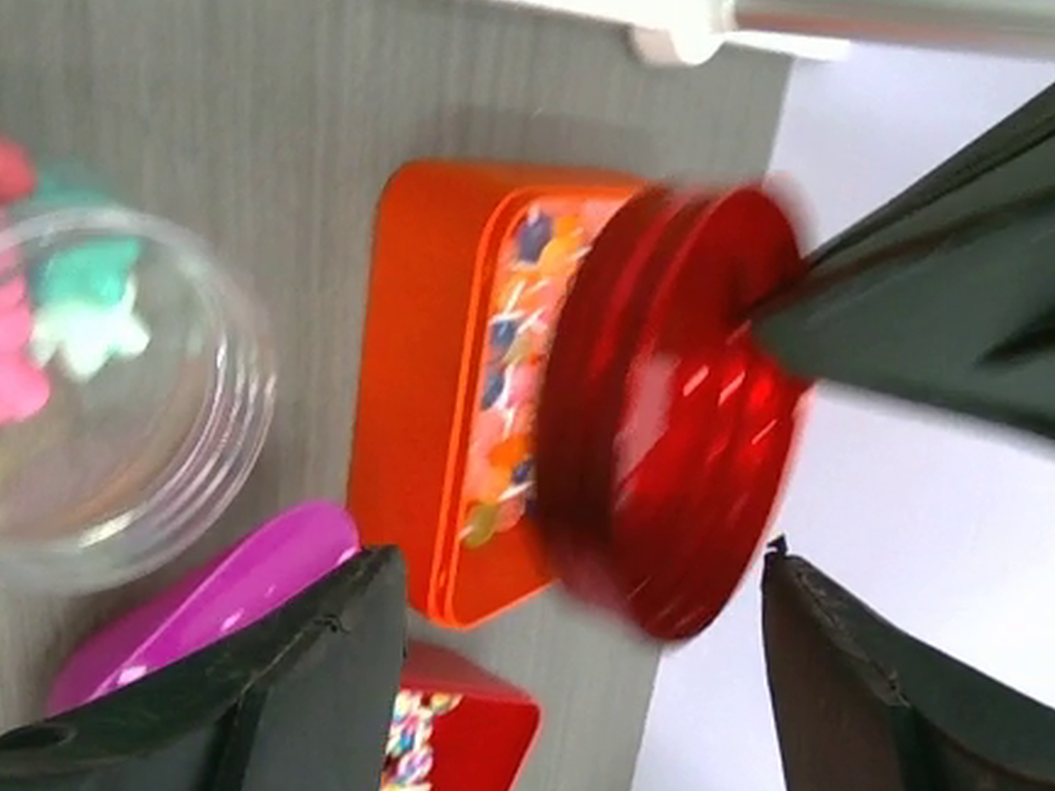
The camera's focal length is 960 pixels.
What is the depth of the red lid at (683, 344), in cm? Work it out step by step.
Actual size ≈ 5.6 cm
Edges: (622, 614), (718, 193)
Size in the image = √((718 − 622)² + (614 − 193)²) = 432 px
Depth = focal length × actual size ÷ size in the image = 960 × 5.6 ÷ 432 = 12.4 cm
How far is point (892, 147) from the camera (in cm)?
59.6
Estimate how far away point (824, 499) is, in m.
0.68
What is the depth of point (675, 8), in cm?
42.8
